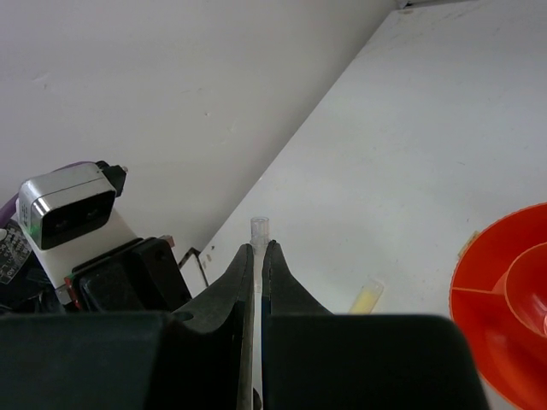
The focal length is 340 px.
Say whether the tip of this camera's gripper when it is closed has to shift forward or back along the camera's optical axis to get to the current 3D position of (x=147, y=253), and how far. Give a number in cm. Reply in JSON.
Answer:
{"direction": "forward", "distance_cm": 6.6}

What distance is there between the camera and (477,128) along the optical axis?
16.68 inches

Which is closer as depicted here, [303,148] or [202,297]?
[202,297]

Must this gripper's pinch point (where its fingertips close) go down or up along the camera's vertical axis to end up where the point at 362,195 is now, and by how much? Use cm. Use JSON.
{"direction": "up", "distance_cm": 3.8}

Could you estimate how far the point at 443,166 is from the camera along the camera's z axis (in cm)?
43.1

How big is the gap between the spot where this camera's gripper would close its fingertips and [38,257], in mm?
140

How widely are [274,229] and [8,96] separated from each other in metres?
0.518

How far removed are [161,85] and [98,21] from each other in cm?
14.2

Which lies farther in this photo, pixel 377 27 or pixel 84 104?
pixel 377 27

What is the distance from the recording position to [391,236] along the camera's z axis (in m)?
0.435

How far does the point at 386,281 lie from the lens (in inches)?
16.03

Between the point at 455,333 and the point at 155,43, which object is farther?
the point at 155,43

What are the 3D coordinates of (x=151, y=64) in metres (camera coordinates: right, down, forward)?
(-0.232, -0.269, 0.630)

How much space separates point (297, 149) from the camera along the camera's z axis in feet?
2.301

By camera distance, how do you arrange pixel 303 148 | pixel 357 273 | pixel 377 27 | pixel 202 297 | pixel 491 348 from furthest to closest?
pixel 377 27
pixel 303 148
pixel 357 273
pixel 491 348
pixel 202 297

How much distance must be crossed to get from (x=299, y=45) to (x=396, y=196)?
0.421 meters

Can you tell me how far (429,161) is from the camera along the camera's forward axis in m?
0.450

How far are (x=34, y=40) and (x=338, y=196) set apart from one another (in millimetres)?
569

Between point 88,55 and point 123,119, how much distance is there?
0.120 m

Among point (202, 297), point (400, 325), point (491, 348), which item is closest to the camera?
point (400, 325)

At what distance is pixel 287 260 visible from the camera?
0.553 m

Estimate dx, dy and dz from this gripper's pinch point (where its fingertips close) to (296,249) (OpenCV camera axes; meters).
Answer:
(0.039, 0.050, 0.401)

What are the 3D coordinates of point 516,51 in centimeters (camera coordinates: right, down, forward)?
(31.7, -20.5, 43.9)

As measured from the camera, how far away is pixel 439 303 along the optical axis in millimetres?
351

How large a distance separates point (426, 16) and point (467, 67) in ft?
0.666

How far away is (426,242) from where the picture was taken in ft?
1.296

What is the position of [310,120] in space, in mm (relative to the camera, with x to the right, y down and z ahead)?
(76, -186, 724)
